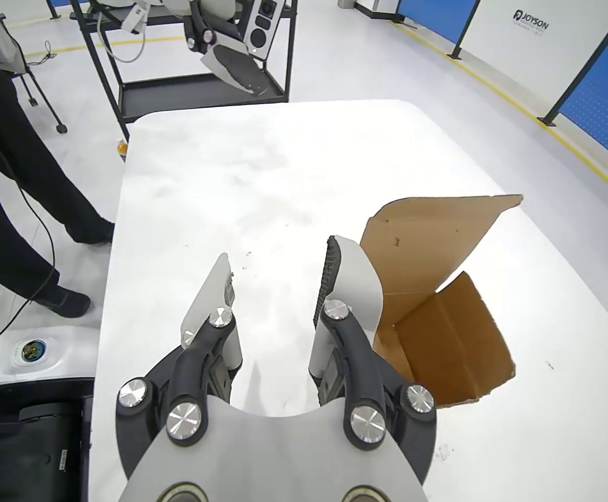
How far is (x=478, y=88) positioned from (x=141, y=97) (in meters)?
2.773

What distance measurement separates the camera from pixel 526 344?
27.7cm

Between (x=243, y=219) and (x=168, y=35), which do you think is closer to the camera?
(x=243, y=219)

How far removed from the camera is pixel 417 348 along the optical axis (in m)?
0.237

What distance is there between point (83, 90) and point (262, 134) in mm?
2225

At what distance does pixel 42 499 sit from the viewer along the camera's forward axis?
1.246 ft

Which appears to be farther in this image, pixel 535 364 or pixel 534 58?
pixel 534 58

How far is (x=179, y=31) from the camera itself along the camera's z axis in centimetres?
236.2

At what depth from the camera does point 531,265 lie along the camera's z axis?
1.115 ft

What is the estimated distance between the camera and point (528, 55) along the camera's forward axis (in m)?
2.158

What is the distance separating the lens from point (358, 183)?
15.48 inches

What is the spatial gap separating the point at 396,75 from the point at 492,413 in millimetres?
2690

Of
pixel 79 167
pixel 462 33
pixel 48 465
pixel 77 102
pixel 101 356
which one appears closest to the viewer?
pixel 101 356

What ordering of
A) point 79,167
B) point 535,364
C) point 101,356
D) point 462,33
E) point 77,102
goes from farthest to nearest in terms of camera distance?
point 462,33 > point 77,102 > point 79,167 > point 535,364 > point 101,356

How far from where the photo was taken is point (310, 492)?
0.163 feet

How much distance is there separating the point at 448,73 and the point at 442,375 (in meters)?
3.140

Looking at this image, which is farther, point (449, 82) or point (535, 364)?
point (449, 82)

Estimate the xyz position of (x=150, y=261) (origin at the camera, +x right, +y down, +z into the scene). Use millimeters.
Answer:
(-182, 15, 279)

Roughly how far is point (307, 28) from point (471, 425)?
361.6 cm

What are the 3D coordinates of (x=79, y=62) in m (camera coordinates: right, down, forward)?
(-1.974, -1.661, 1.944)

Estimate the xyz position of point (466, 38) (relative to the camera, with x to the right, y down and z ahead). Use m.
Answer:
(1.707, -2.215, 2.575)

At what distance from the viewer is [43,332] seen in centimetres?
50.4

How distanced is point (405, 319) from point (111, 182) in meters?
1.491
